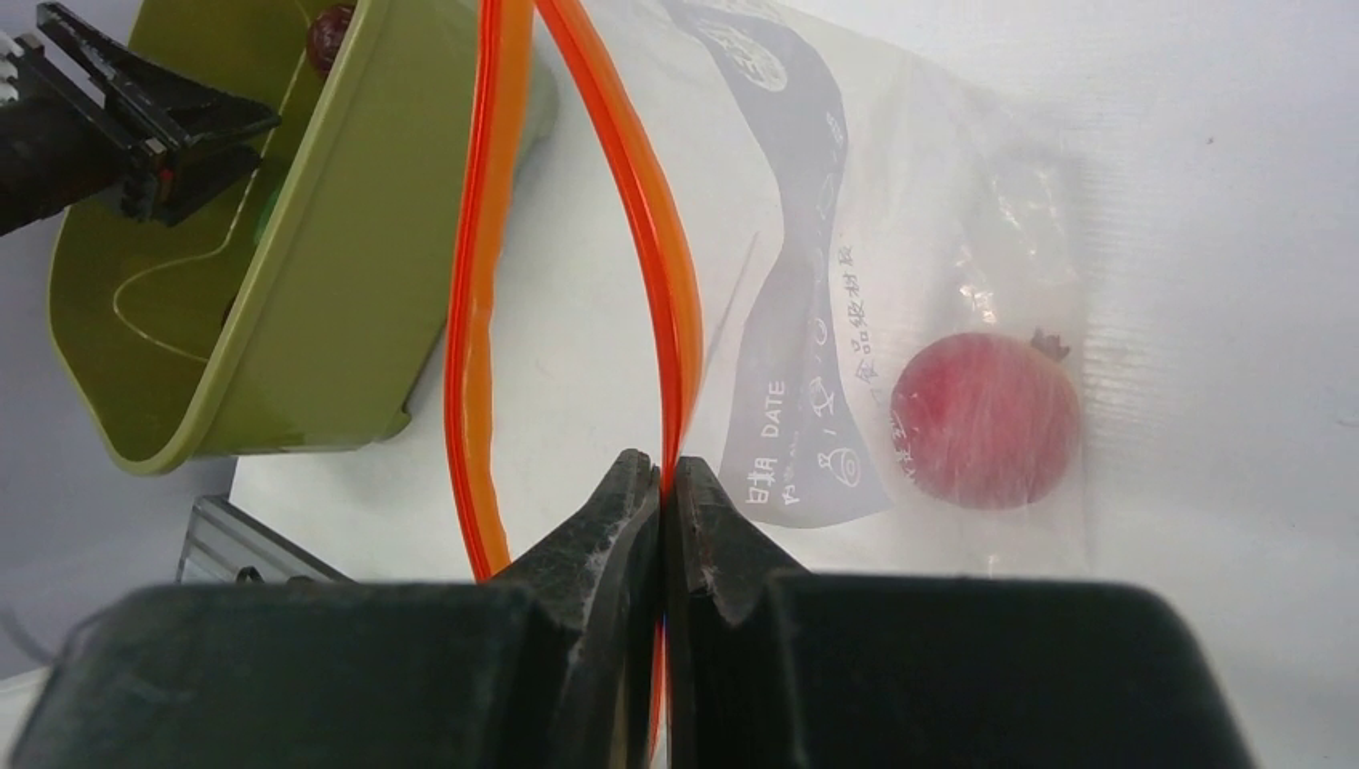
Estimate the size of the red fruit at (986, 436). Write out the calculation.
Real span ≈ 8.3 cm
Edges: (982, 334), (989, 509)
Apparent span = √((989 − 982)² + (509 − 334)²) = 175 px
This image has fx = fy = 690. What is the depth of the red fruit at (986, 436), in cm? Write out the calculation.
Depth = focal length × real span ÷ apparent span = 690 × 8.3 ÷ 175 = 32.7 cm
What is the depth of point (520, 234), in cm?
49.9
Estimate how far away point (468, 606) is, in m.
0.037
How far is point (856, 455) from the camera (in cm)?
35.9
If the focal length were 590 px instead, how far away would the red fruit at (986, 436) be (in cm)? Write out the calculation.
Depth = focal length × real span ÷ apparent span = 590 × 8.3 ÷ 175 = 28.0 cm
